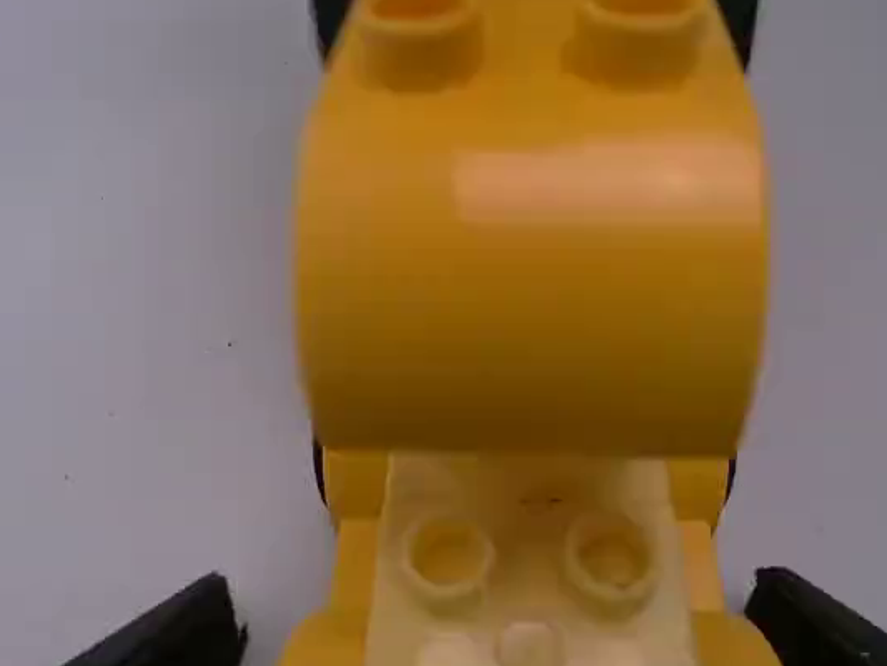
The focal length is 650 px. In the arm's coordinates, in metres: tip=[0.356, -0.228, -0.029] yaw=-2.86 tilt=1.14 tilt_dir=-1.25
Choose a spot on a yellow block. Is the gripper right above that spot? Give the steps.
Yellow block: pixel (530, 315)
Spot straight below the gripper: (495, 608)
Gap right in the picture ≈ 0.007 m
Gap up in the picture ≈ 0.000 m
Picture right, in the arm's axes = (cos(yaw), sin(yaw)) = (cos(-2.86), sin(-2.86)) = (-0.961, -0.278)
Picture up, in the arm's axes = (-sin(yaw), cos(yaw)) = (0.278, -0.961)
Move = gap right × picture right + gap up × picture up = 0.007 × (-0.961, -0.278) + 0.000 × (0.278, -0.961) = (-0.007, -0.002) m
Target = tip + move = (0.356, -0.228) + (-0.007, -0.002) = (0.349, -0.230) m
Length of the move = √((-0.007)² + (-0.002)²) = 0.007 m
Lined up (within 0.02 m)? 0.007 < 0.02, so yes
